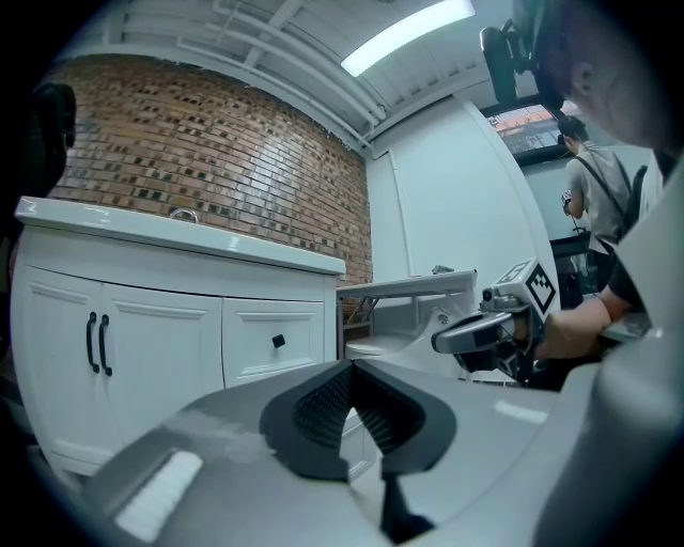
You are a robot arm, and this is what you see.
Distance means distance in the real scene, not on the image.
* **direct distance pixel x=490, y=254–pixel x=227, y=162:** 1735 mm
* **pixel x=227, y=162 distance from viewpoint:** 717 mm
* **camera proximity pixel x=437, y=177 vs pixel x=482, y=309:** pixel x=482, y=309
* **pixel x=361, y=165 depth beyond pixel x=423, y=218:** 482 mm
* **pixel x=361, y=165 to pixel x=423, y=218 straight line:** 1056 mm
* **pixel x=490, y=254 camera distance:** 841 mm
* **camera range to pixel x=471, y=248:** 928 mm
